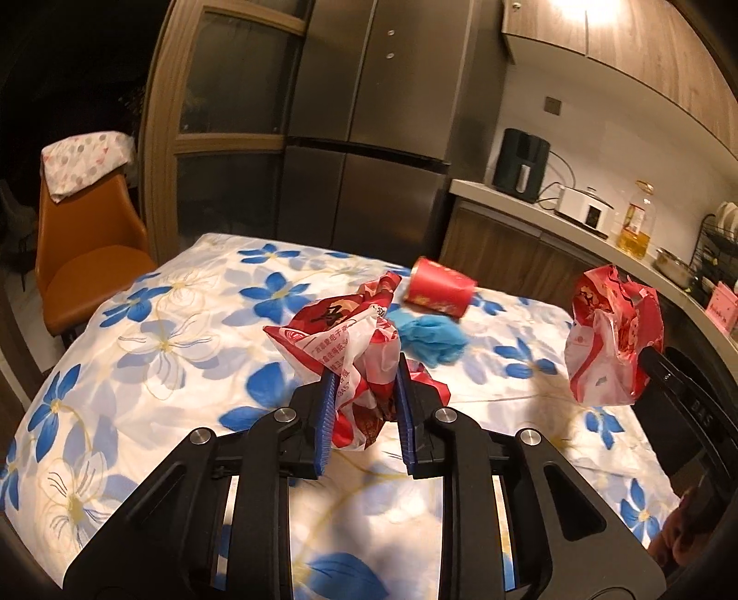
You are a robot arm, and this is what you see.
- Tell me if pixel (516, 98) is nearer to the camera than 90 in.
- Yes.
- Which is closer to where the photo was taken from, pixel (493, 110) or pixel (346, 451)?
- Pixel (346, 451) is nearer the lens.
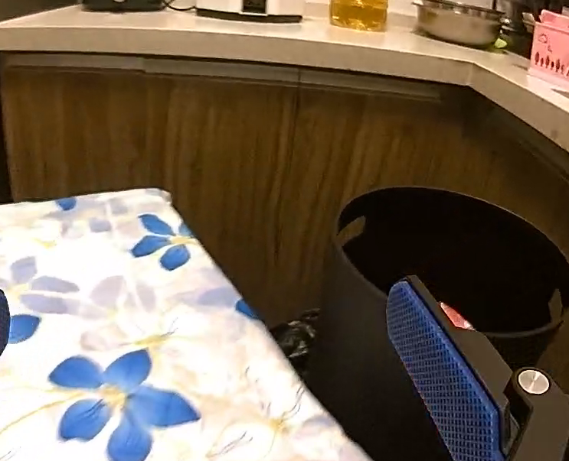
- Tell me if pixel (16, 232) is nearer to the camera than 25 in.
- Yes.
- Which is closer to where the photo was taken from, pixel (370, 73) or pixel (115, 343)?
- Pixel (115, 343) is nearer the lens.
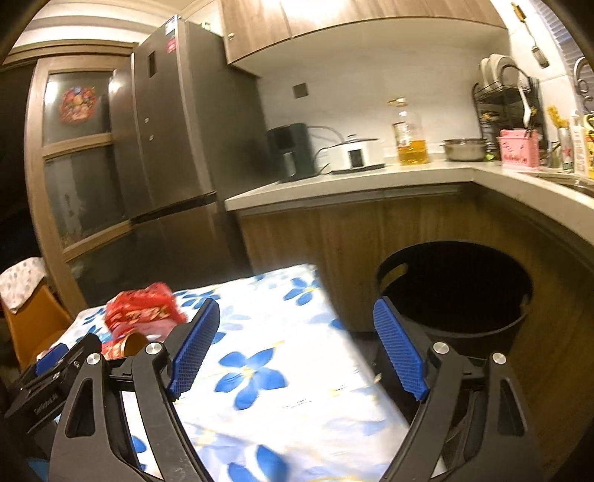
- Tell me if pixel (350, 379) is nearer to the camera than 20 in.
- Yes.
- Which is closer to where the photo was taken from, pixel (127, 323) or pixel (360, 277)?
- Pixel (127, 323) is nearer the lens.
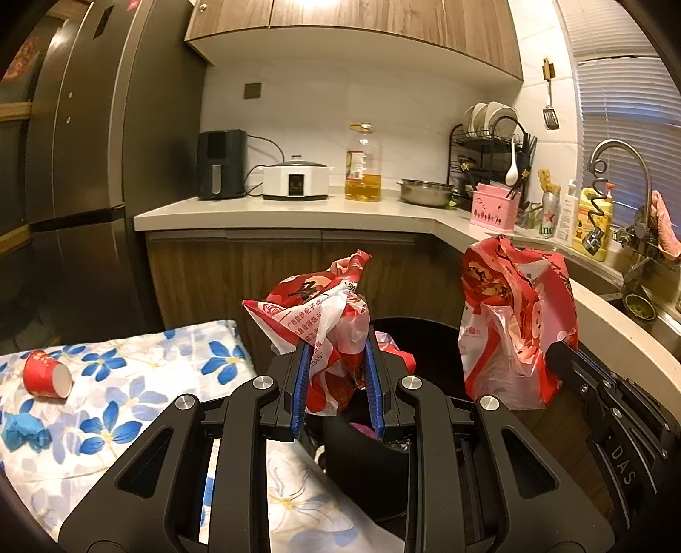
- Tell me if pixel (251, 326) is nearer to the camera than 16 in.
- No.
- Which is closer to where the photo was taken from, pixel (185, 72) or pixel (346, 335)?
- Pixel (346, 335) is nearer the lens.
